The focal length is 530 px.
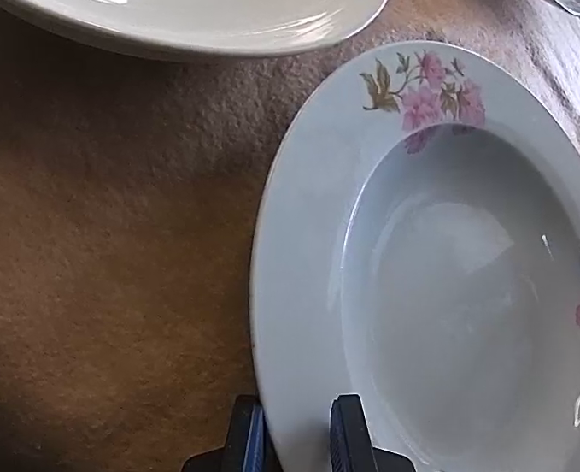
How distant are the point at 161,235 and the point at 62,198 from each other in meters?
0.029

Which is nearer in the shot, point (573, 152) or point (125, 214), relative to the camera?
point (125, 214)

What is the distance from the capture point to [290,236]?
0.426 feet

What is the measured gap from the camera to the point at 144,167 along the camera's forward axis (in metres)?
0.140

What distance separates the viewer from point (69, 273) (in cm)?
12.3

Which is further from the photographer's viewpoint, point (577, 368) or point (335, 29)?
point (577, 368)

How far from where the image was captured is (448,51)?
183 mm

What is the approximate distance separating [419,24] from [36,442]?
0.711 feet

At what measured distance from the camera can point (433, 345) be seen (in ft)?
0.565

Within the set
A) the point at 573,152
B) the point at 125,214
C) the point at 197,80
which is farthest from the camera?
the point at 573,152

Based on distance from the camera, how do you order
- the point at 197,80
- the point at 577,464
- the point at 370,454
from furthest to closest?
the point at 577,464
the point at 197,80
the point at 370,454

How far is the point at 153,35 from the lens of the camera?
11.4cm

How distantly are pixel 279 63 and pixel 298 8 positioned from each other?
21 mm

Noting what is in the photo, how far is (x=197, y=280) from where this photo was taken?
5.53 inches

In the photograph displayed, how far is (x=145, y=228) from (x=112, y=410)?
0.048m

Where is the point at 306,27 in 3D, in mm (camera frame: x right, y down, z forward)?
(5, -64, 152)

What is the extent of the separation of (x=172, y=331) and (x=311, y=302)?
0.123ft

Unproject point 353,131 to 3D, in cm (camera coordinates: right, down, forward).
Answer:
(1.8, -3.1, 15.0)

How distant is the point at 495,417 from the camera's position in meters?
0.179

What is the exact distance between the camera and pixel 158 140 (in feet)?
0.471

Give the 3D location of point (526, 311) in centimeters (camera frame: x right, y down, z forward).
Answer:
(9.8, 3.0, 20.0)

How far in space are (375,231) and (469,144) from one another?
2.29 inches

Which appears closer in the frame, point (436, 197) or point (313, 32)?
point (313, 32)
